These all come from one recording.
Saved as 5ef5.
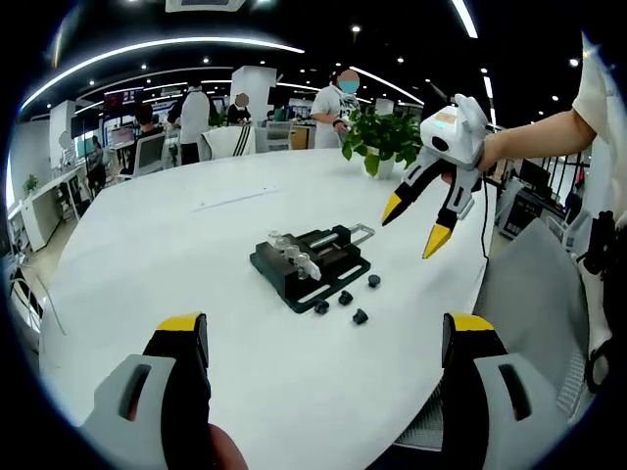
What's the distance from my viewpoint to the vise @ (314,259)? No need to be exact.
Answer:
about 0.28 m
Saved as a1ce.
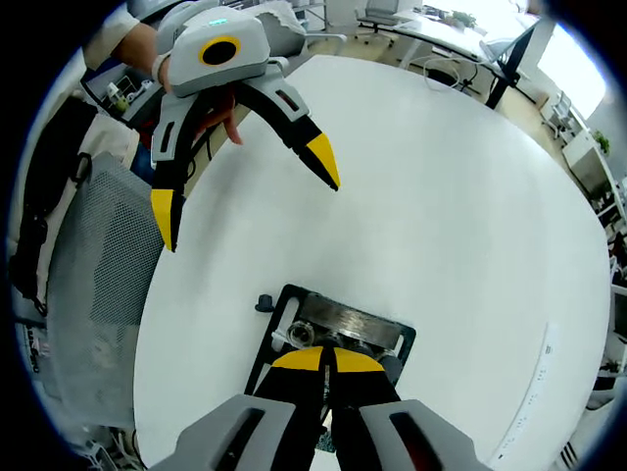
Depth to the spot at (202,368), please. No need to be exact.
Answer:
about 0.18 m
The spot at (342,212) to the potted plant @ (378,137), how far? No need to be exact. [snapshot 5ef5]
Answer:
about 0.42 m
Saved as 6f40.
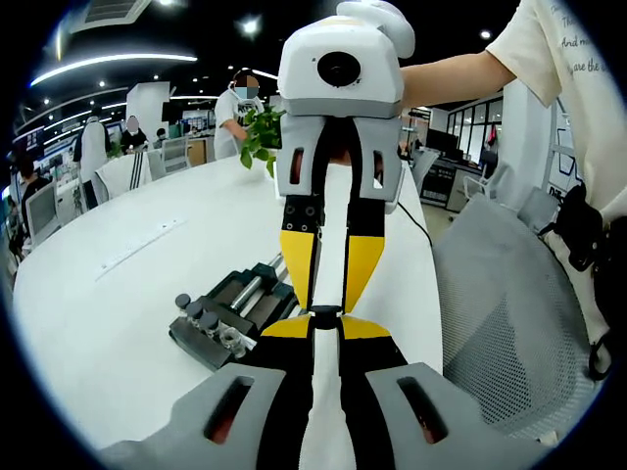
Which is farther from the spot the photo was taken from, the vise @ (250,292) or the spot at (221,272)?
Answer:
the spot at (221,272)
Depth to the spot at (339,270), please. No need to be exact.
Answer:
about 0.35 m
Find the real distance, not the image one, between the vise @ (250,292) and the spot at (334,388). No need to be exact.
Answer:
about 0.15 m
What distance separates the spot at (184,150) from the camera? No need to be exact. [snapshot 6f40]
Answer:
about 2.31 m
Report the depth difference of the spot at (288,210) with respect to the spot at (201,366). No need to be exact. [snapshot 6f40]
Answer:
about -0.04 m
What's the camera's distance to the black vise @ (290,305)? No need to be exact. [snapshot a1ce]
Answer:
about 0.19 m
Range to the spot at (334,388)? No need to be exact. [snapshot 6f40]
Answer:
about 0.17 m
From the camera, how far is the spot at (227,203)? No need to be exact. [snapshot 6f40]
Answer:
about 0.57 m
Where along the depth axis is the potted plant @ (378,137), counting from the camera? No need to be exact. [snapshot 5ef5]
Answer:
about 0.73 m
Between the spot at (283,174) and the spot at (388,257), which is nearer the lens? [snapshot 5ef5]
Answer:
the spot at (388,257)
